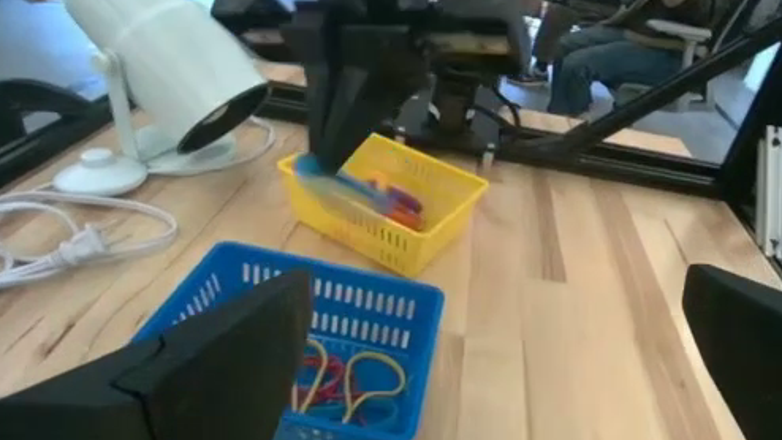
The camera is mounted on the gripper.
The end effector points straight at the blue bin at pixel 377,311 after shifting 65 millimeters left and 131 millimeters down.
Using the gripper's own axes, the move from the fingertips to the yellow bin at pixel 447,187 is 23 millimeters left, 99 millimeters down and 362 millimeters forward.
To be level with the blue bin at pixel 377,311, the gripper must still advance 198 millimeters.
